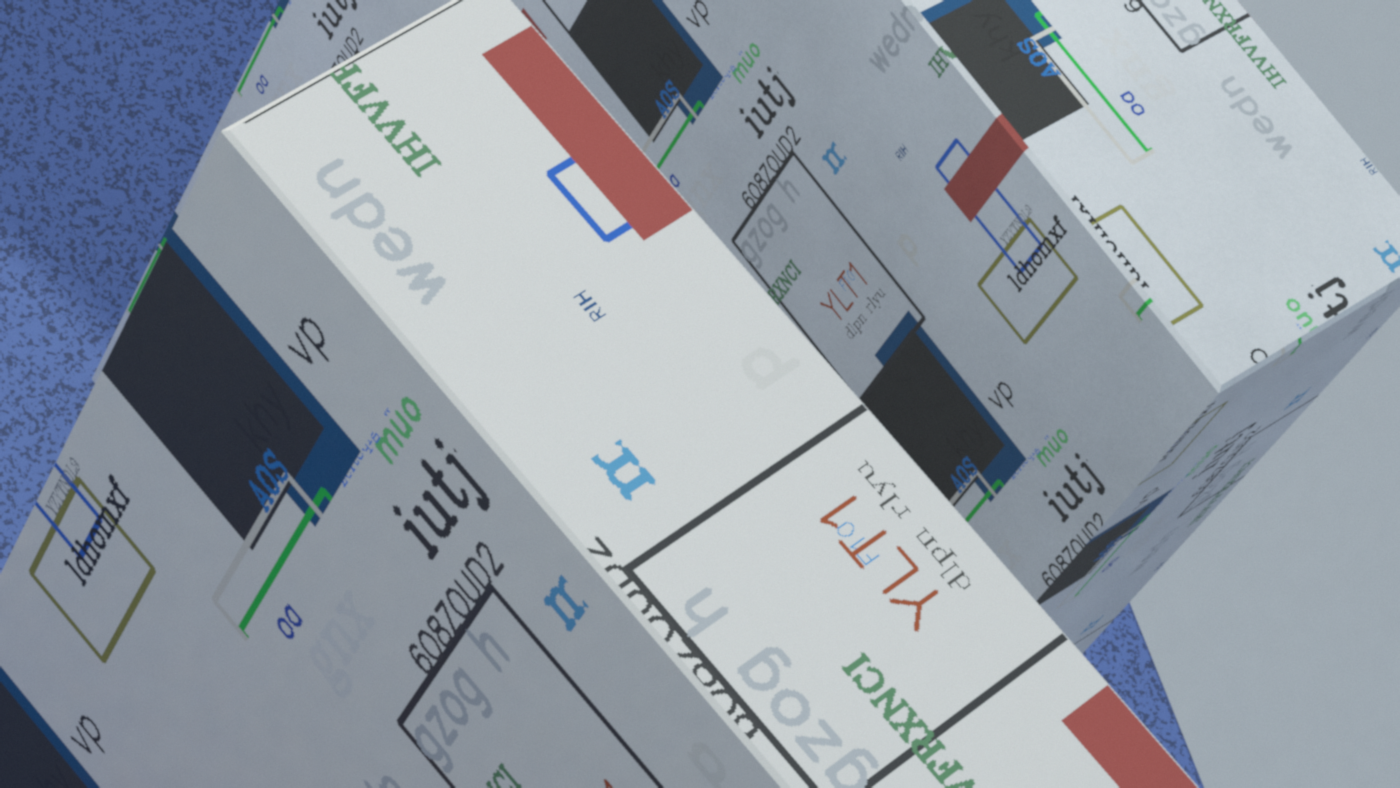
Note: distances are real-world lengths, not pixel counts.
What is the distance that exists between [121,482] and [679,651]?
128 millimetres

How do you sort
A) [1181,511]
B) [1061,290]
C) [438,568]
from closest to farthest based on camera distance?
[438,568] < [1061,290] < [1181,511]

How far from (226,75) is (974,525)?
0.324 m

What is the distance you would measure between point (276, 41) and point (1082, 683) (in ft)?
0.927

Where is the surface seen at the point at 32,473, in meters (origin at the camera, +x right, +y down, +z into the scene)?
(-0.144, 0.017, 1.021)

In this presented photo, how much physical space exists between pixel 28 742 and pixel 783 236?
16.1 cm

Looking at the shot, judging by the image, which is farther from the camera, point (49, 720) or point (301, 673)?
point (49, 720)

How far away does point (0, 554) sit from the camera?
3.309ft

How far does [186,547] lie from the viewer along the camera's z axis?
2.520 feet

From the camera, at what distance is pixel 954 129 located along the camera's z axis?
0.786 meters

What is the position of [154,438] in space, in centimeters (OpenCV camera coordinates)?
(-8.7, 0.7, 75.9)

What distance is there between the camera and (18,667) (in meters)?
0.828

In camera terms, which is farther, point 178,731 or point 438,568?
point 178,731

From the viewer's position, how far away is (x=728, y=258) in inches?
28.55

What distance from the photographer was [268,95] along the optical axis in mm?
937

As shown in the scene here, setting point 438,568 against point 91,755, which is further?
point 91,755

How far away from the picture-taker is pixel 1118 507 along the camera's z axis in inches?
31.29

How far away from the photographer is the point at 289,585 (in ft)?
2.464

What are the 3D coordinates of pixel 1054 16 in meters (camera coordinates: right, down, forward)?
(0.059, -0.063, 0.791)

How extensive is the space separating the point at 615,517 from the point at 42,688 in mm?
170

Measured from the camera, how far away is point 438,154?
0.716 meters

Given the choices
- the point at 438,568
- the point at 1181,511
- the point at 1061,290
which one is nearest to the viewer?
the point at 438,568

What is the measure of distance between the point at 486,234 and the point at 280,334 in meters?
0.036
